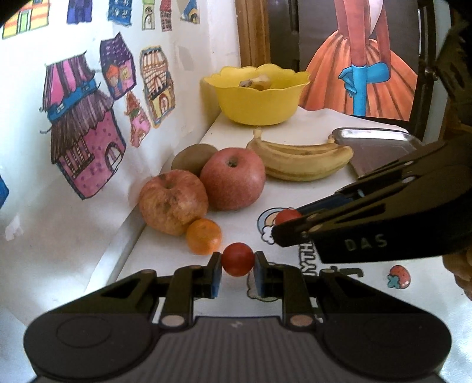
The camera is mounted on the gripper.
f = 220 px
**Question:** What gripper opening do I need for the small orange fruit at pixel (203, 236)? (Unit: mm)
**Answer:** 32 mm

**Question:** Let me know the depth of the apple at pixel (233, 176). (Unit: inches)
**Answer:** 8.4 in

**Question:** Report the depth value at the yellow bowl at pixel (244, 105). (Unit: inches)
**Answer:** 14.7 in

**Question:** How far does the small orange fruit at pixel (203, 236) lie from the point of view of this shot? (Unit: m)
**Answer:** 0.187 m

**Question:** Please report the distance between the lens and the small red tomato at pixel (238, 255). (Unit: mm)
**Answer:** 139 mm

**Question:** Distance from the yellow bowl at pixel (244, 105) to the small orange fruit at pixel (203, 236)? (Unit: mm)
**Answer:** 283 mm

